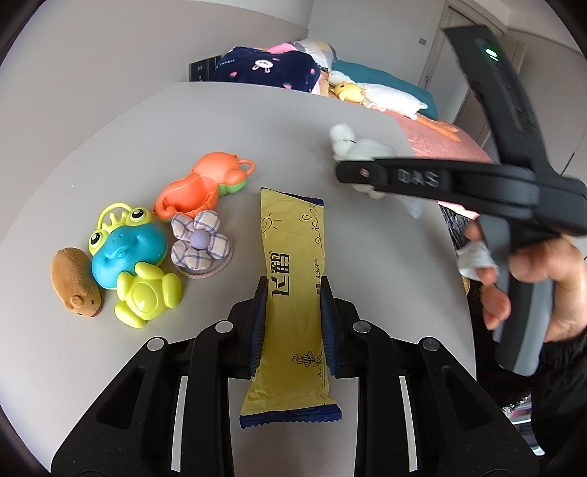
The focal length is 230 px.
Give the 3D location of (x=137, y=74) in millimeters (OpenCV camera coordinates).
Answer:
(-284, -289, 255)

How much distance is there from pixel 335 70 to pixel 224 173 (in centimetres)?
175.7

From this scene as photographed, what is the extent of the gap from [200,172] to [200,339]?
122 mm

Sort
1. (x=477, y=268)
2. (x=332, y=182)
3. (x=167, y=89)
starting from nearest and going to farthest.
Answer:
(x=477, y=268) < (x=332, y=182) < (x=167, y=89)

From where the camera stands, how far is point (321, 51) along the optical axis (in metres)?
1.399

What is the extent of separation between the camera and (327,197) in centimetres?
19.4

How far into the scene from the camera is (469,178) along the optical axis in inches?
2.68

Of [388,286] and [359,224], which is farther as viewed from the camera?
[359,224]

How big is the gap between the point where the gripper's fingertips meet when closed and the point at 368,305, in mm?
49

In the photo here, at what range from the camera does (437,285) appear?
0.508 feet

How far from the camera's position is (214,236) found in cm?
13.5

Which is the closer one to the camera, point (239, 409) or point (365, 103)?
point (239, 409)

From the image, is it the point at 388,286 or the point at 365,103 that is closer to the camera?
the point at 388,286

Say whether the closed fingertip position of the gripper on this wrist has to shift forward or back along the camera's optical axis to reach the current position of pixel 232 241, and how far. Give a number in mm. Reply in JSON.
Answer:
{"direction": "forward", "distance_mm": 19}

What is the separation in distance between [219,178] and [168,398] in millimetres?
138

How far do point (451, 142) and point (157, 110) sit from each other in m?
1.741

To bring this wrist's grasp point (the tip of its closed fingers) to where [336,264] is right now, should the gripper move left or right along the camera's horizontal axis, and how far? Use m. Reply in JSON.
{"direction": "right", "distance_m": 0.028}

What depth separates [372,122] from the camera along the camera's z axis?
1.132 feet

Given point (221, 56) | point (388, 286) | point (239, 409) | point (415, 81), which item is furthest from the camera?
point (415, 81)

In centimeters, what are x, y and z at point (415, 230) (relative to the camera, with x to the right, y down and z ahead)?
(11.2, -0.3, 18.9)

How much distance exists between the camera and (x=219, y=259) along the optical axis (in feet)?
0.445

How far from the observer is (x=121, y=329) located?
0.095 m

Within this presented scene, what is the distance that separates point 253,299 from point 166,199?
0.099 metres

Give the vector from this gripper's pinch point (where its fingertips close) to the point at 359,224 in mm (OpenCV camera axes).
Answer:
(53, -43, 50)

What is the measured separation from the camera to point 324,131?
0.924ft

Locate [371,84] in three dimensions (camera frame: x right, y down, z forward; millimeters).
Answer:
(564, -1103, 1332)

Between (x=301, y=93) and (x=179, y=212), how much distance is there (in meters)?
0.377
